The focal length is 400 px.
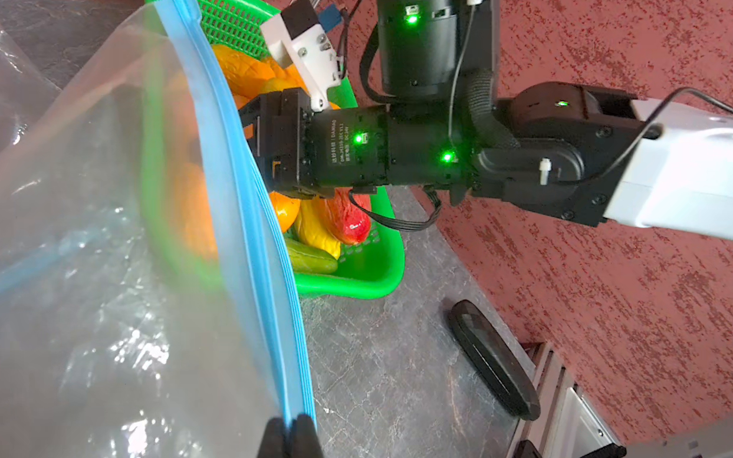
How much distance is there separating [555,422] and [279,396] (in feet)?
2.145

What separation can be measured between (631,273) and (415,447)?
418 mm

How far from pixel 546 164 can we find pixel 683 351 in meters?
0.567

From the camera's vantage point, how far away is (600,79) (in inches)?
23.72

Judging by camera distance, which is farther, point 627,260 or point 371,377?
point 627,260

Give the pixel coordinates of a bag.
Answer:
(20, 326)

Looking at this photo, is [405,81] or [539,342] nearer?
[405,81]

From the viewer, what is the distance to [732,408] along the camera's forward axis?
2.145ft

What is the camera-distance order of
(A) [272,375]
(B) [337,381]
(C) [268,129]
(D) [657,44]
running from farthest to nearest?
(D) [657,44] → (B) [337,381] → (C) [268,129] → (A) [272,375]

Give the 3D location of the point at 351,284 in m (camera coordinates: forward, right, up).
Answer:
(0.350, -0.016, -0.045)

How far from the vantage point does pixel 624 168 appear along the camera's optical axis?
243 mm

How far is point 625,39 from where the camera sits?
57.8 cm

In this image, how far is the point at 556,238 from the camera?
69.1cm

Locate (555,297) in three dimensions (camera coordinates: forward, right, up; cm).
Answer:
(72.0, 29.4, -10.2)

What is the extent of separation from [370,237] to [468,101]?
8.64 inches

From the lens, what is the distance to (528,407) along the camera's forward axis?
0.569m

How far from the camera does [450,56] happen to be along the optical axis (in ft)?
0.792

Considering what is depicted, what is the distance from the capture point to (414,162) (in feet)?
0.889
